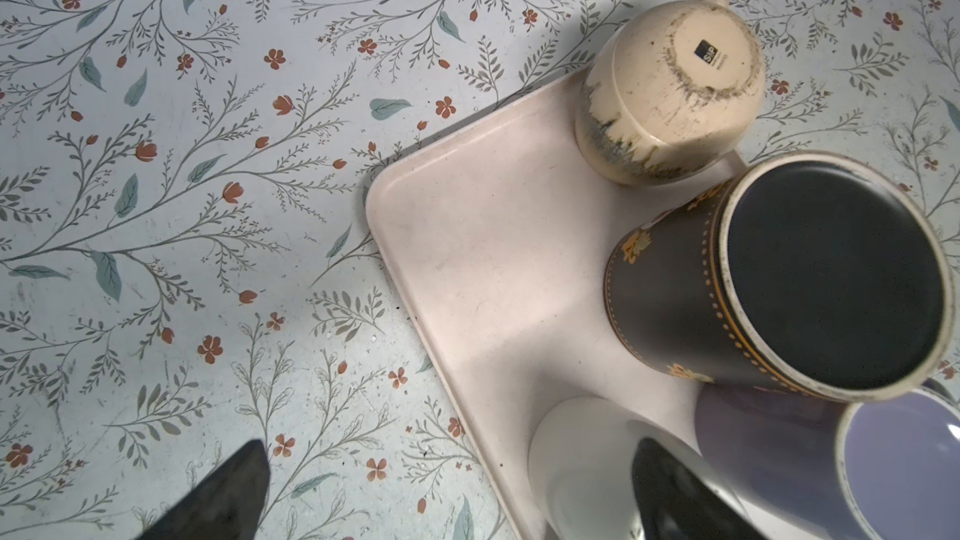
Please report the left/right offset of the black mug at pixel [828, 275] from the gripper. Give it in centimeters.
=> 16.2 right
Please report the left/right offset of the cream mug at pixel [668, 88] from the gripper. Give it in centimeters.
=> 12.0 right
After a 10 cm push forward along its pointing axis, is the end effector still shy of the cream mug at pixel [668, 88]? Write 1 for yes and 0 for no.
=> 1
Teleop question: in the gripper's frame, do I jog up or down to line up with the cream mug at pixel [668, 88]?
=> up
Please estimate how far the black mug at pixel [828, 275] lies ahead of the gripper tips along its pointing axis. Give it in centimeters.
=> 7.3
